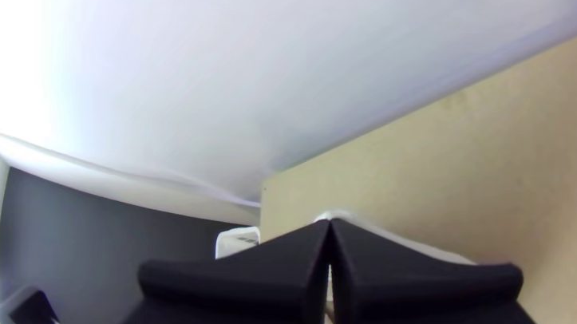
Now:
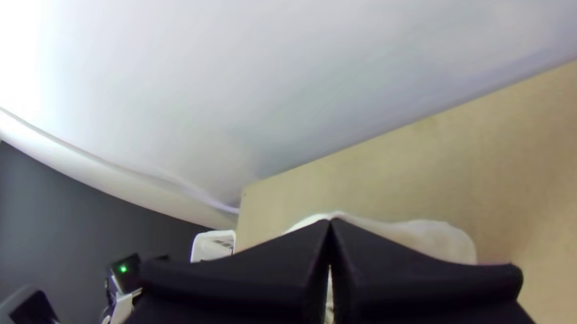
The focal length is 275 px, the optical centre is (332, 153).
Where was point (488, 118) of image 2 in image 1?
[520, 91]
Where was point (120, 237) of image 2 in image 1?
[141, 244]
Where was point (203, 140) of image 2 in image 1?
[215, 138]
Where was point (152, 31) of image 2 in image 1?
[145, 30]
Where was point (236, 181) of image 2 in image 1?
[253, 176]
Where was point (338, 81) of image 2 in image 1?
[355, 62]
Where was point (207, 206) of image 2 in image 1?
[229, 203]
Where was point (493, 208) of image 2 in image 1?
[535, 189]
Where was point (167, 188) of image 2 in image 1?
[183, 190]
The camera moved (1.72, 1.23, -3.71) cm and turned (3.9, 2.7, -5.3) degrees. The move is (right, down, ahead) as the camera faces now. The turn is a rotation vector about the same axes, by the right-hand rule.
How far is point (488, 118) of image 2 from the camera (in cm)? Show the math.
In image 1: (520, 91)
Lens distortion: too large to triangulate
Depth: about 35.8 cm
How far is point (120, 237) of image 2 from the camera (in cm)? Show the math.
In image 1: (141, 244)
Lens distortion: too large to triangulate
Depth: about 114.9 cm
